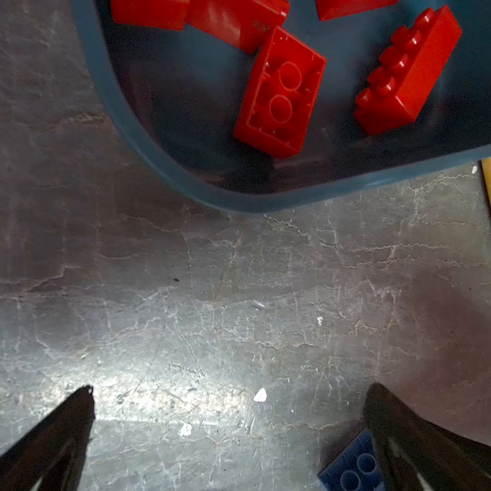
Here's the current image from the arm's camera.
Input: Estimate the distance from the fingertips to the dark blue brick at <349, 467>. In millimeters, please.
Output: 161 millimetres
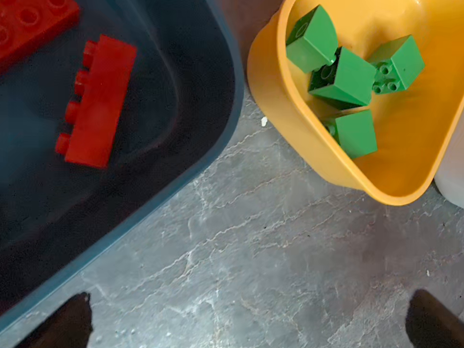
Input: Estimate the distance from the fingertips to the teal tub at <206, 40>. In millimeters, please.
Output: 129 millimetres
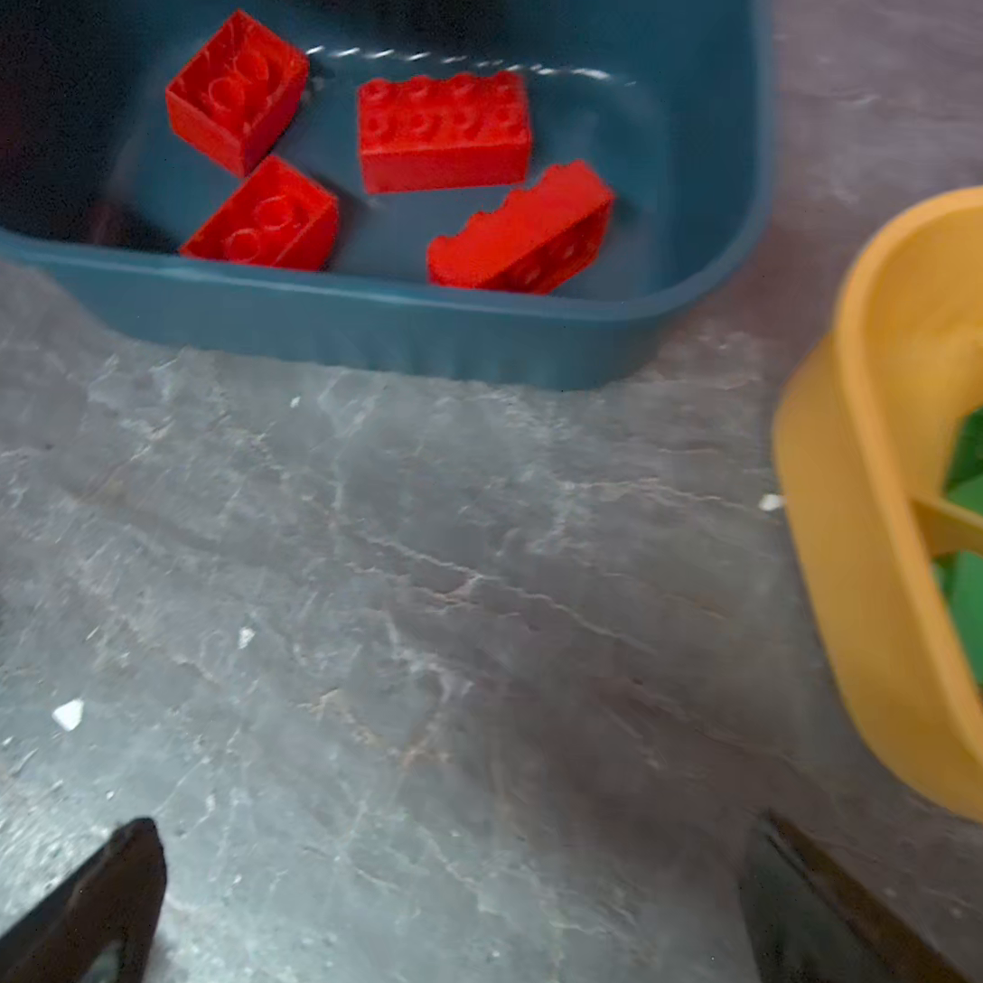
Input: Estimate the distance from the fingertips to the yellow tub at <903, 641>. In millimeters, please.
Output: 123 millimetres
